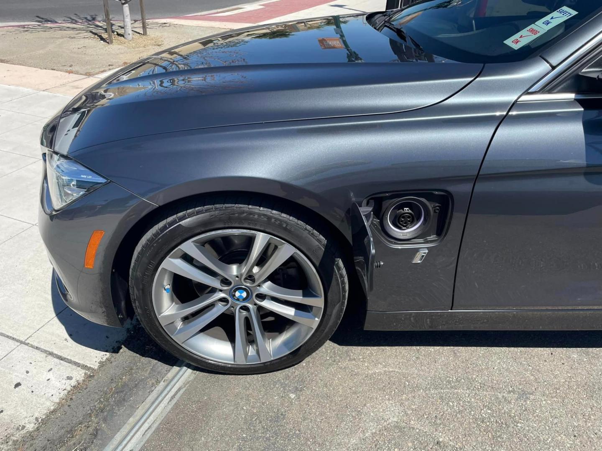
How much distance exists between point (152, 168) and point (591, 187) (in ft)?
5.29

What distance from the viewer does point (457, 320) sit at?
2.19 metres

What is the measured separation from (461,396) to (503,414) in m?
0.18

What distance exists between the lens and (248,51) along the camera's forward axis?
254 cm

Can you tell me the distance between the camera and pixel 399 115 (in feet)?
6.23

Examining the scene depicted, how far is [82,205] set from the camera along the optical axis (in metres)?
2.04

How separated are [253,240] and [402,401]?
99 cm

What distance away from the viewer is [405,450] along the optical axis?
2043 millimetres

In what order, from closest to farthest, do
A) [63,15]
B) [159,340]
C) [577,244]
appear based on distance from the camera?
[577,244] < [159,340] < [63,15]

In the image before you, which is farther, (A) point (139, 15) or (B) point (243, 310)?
(A) point (139, 15)

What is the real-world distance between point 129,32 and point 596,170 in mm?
9007

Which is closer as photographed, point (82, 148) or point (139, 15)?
point (82, 148)

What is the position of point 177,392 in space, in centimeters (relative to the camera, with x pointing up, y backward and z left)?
(-77, -235, 57)

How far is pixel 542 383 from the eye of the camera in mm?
2346

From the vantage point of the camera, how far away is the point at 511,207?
1885mm

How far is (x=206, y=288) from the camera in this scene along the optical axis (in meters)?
2.36

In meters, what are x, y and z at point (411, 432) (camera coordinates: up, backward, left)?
(-0.86, -2.12, -0.46)

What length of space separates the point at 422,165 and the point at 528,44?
738 millimetres

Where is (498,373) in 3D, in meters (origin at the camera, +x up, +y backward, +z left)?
(-0.69, -2.40, -0.93)

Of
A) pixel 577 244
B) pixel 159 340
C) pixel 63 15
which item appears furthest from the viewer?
pixel 63 15

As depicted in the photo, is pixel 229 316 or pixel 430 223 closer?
pixel 430 223

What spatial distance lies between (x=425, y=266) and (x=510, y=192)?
1.40ft

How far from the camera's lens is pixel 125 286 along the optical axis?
2.26 metres
